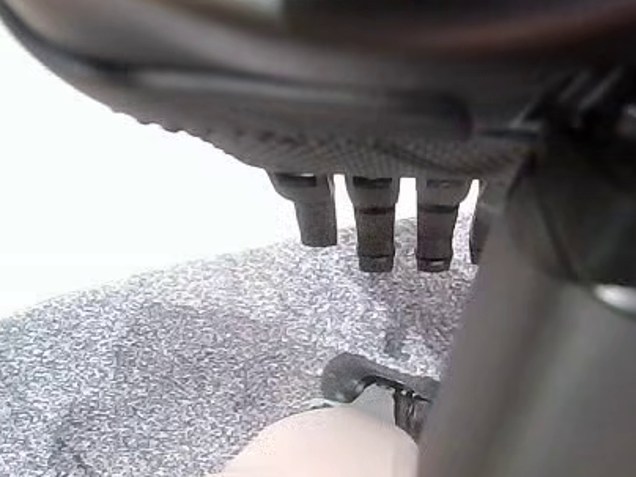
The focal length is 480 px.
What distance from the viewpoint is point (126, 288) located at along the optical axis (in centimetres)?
51.4

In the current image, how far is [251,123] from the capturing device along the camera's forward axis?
0.239 feet

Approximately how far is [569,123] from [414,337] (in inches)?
17.43

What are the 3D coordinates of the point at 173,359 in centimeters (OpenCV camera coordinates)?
(-14.3, 12.4, 49.9)

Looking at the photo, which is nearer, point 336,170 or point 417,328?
point 336,170

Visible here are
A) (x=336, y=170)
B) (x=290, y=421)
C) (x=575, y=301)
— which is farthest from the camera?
(x=290, y=421)

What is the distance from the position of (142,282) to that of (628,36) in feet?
1.683

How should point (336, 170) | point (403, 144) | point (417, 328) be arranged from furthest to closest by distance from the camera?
1. point (417, 328)
2. point (336, 170)
3. point (403, 144)

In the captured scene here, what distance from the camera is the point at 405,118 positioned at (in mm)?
63

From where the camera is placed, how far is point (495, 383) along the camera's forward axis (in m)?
0.057

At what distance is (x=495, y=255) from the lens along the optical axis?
0.060 m

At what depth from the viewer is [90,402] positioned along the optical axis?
50.0 centimetres

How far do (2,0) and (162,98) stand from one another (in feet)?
0.062

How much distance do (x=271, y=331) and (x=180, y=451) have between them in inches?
5.85

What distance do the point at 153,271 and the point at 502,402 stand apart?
49.5cm

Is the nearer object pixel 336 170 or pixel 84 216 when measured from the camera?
pixel 336 170

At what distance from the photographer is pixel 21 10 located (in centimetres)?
6.4

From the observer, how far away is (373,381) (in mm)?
443

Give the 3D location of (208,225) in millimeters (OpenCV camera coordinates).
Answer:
(-108, -10, 513)

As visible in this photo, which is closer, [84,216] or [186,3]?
[186,3]

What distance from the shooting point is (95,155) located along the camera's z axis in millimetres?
533

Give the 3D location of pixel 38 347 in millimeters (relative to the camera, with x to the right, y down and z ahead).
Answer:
(-271, 110, 512)
